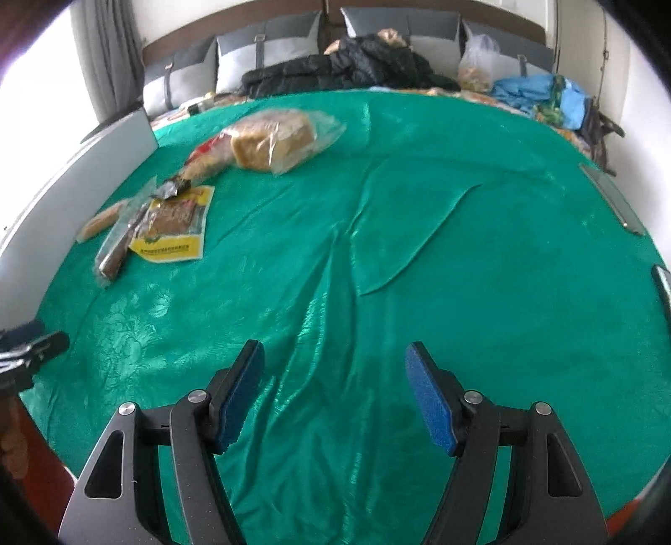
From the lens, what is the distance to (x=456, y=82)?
749 millimetres

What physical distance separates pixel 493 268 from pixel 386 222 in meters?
0.086

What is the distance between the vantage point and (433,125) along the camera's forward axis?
1.018 feet

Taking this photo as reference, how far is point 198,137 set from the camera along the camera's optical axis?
38.0 centimetres

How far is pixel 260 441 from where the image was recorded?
4.14 inches

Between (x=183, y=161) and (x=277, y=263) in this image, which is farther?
(x=183, y=161)

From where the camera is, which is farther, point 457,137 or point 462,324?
point 457,137

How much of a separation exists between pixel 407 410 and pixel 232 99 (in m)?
1.196

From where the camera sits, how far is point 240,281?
16.6 cm

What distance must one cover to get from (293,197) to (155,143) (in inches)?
16.90

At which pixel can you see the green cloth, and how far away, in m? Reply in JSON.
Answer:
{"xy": [420, 251], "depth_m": 0.168}

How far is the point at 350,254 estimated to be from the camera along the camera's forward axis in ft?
0.563

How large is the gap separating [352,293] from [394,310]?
1.06 inches

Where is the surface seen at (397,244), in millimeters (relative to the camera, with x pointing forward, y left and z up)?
(173, -45, 23)

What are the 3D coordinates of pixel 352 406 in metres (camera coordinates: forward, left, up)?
(0.114, -0.010, -0.063)

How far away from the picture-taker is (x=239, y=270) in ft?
0.565

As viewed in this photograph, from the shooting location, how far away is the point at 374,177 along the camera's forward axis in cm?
22.6

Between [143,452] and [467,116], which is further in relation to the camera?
[467,116]
